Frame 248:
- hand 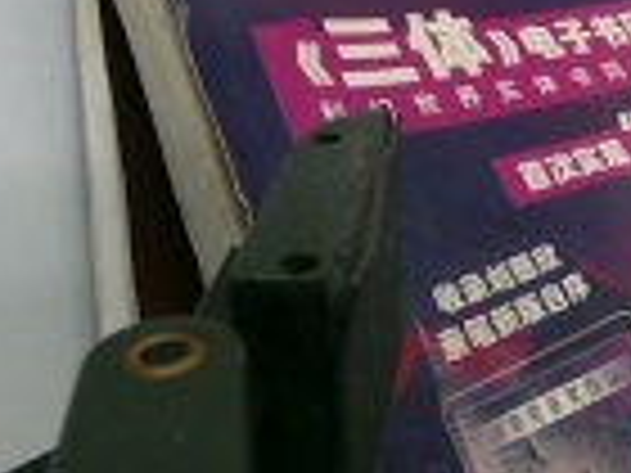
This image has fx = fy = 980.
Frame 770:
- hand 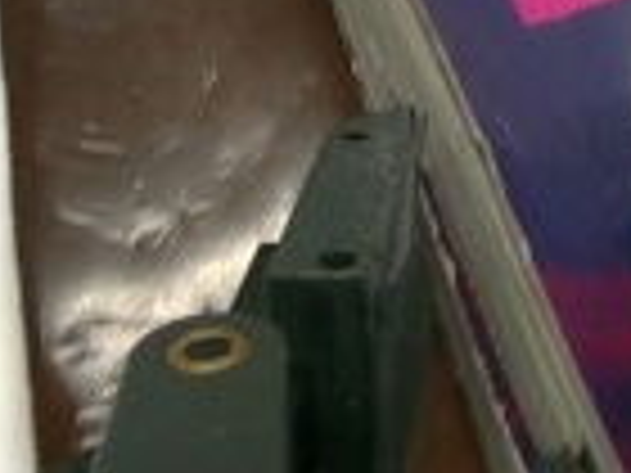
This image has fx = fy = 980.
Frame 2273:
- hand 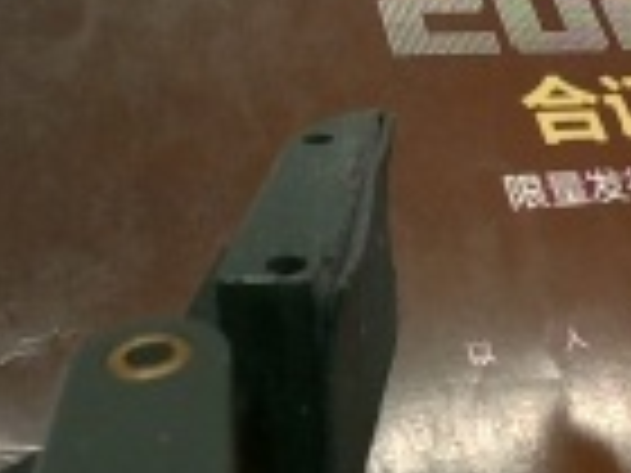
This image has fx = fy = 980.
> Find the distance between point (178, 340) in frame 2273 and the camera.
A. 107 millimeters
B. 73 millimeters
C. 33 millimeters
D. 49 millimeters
B
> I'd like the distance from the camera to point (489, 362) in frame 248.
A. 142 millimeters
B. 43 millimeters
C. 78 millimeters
A
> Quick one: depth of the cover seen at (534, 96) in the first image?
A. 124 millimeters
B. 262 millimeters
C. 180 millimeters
C
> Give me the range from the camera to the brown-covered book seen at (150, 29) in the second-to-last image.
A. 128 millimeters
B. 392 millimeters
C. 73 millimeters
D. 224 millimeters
A
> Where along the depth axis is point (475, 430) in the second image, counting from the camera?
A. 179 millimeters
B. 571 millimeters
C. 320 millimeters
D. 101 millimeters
D
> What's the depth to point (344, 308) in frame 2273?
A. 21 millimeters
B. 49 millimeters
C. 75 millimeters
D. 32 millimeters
C
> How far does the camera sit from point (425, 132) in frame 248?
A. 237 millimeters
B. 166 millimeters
B
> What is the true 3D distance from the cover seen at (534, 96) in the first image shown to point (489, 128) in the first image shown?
15 millimeters.
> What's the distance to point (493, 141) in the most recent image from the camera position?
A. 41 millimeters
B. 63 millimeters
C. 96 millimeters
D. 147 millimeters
D
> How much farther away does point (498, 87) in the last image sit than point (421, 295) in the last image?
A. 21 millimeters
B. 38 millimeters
A
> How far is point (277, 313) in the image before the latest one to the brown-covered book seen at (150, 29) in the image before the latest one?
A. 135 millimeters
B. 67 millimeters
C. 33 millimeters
B
